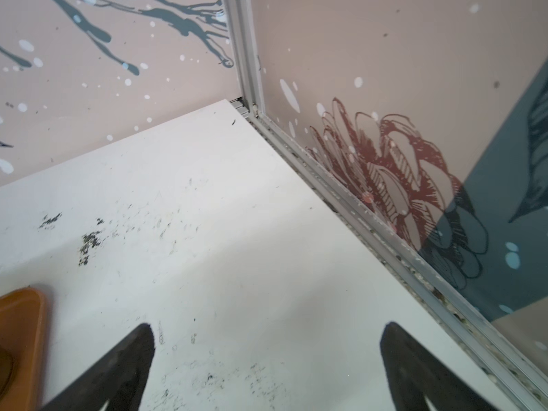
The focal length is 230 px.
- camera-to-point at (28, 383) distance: 7.8 in
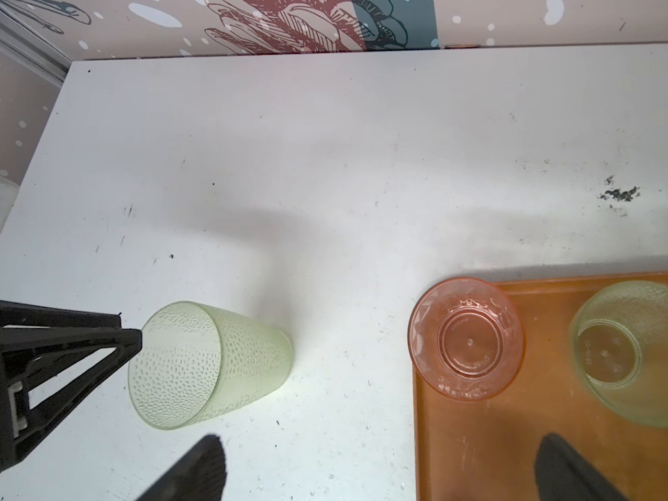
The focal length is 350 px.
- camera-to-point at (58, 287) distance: 19.8 in
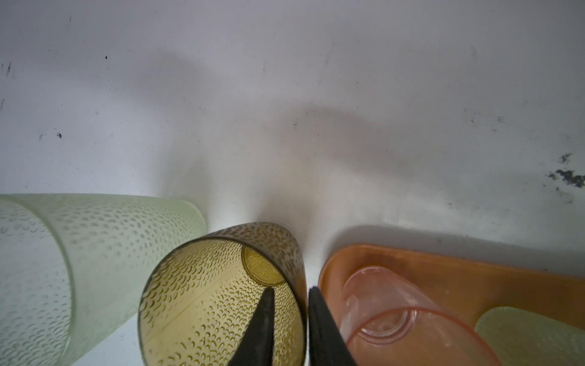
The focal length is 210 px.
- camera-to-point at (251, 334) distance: 2.6 in
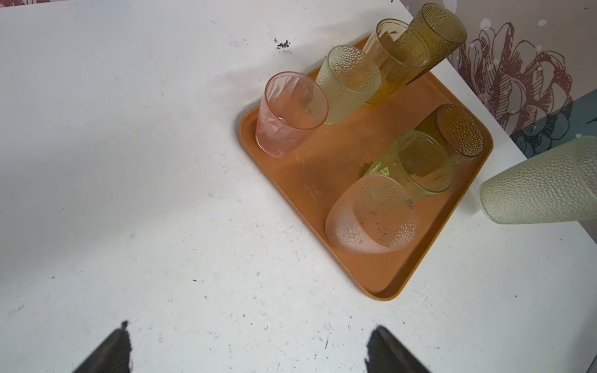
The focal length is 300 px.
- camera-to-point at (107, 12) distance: 14.0 in
